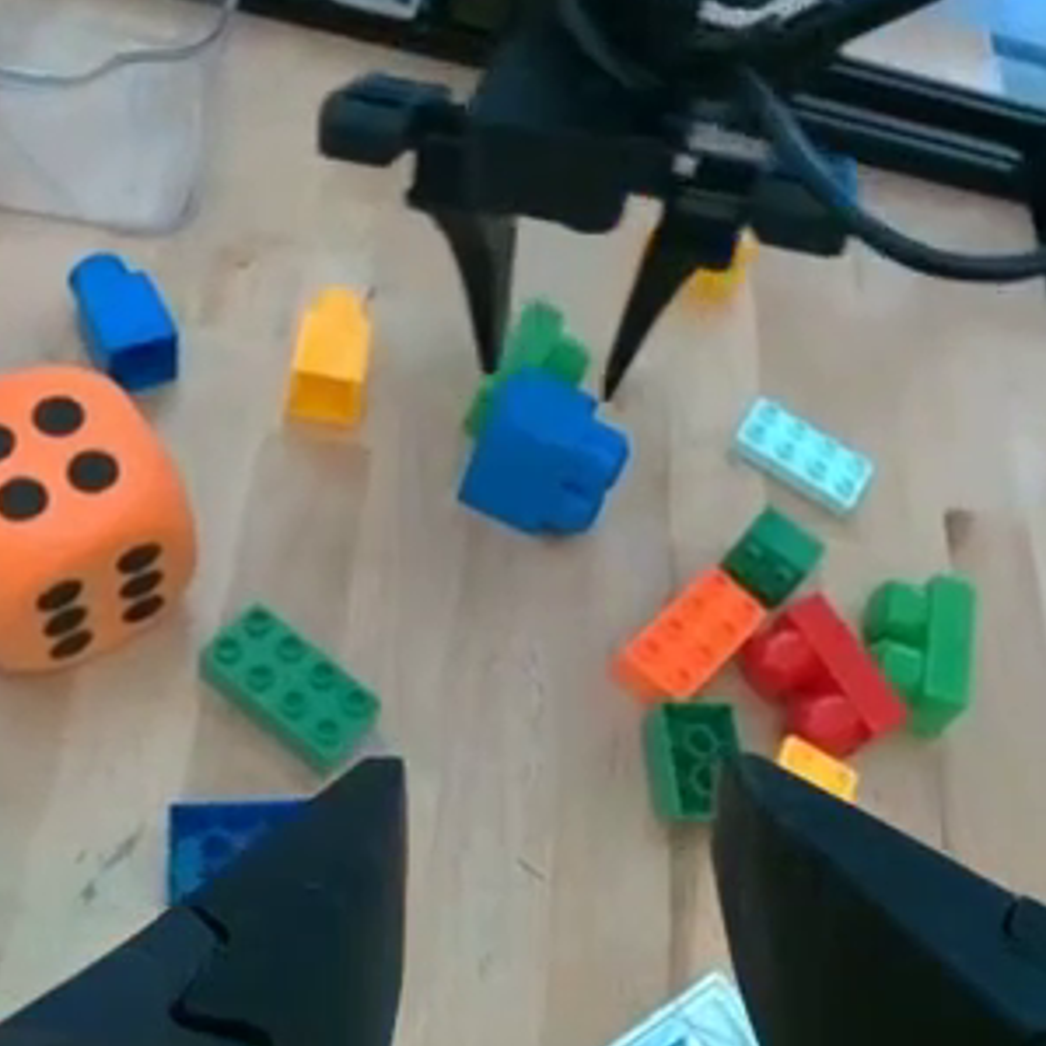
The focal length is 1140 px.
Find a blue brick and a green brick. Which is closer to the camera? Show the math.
Blue brick: pixel (131, 337), depth ≈ 46.9 cm
Green brick: pixel (264, 666), depth ≈ 42.0 cm
Comparison: 42.0 < 46.9
Closer: green brick
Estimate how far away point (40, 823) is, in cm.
39.6
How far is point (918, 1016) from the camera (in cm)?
6.7
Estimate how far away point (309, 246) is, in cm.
55.9
